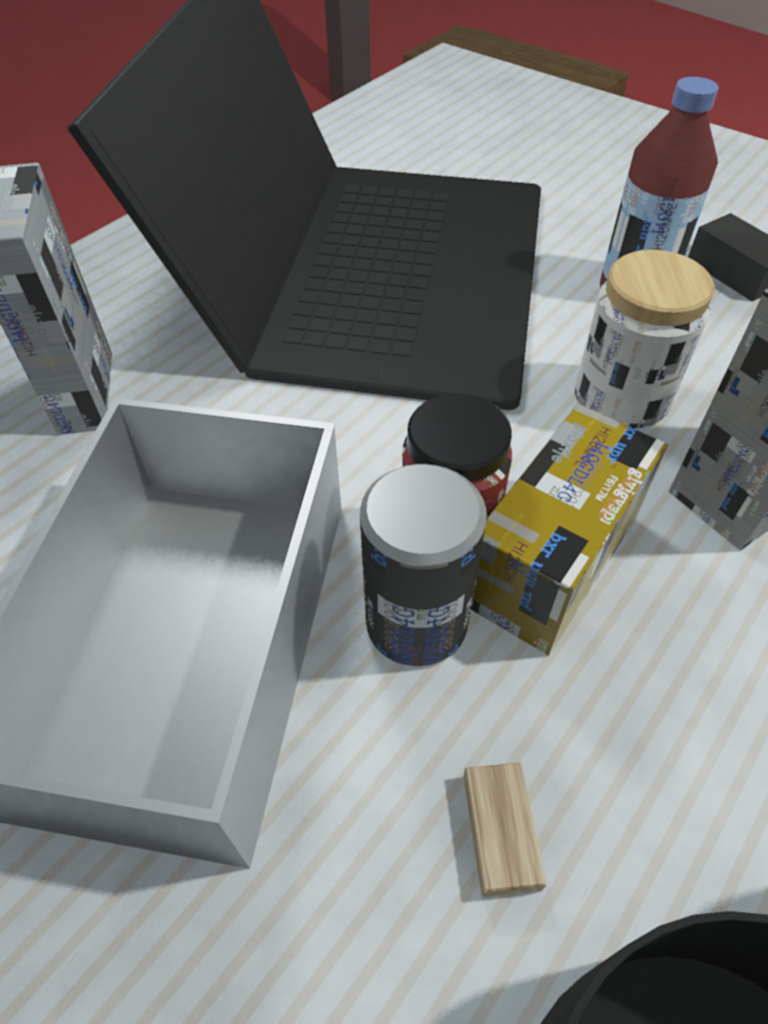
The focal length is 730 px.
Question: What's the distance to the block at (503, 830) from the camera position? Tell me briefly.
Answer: It's roughly 381 mm from the lens.

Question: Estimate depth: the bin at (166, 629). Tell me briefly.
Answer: Close to 469 mm.

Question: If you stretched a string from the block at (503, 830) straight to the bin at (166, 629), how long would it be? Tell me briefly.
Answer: Looks like 238 mm.

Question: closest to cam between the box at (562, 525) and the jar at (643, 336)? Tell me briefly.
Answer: That would be the box.

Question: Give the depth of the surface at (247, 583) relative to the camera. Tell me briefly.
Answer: It's 490 mm away.

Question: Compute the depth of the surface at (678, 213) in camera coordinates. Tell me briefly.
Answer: Somewhere near 597 mm.

